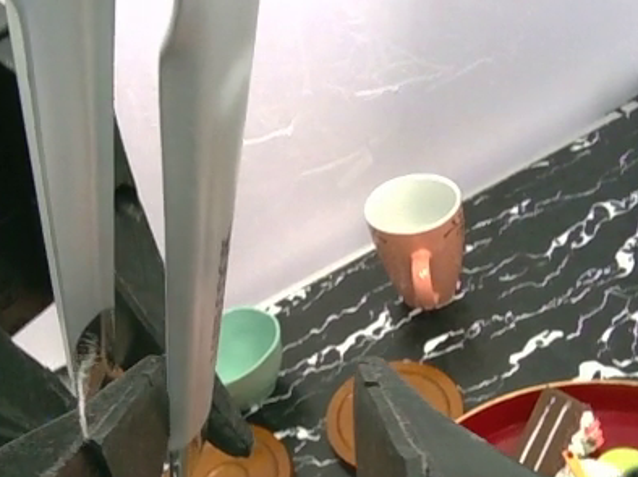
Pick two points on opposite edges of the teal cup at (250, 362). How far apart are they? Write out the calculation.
True size ≈ 8.7 cm
Edge pixels: (250, 308), (250, 406)
Apparent size = 406 - 308 = 98 px
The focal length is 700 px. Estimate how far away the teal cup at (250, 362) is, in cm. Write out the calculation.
Distance from the camera = focal length × true size / apparent size = 700 × 8.7 / 98 = 62.1 cm
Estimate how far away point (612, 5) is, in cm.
77.4
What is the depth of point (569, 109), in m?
0.83
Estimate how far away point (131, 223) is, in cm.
17.3
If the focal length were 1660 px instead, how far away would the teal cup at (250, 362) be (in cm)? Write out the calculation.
Distance from the camera = focal length × true size / apparent size = 1660 × 8.7 / 98 = 147.4 cm
